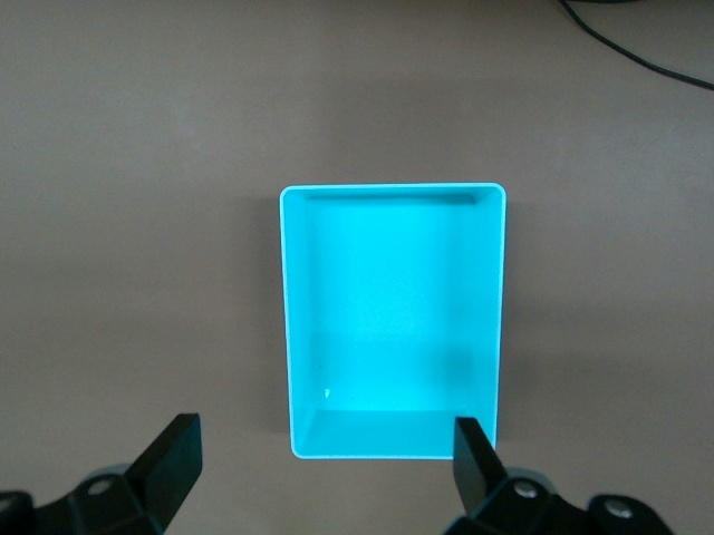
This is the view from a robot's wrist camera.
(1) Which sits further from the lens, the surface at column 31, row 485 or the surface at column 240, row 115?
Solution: The surface at column 31, row 485
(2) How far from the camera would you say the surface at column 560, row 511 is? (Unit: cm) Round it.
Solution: 10 cm
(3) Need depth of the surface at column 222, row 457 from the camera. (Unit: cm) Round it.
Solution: 63 cm
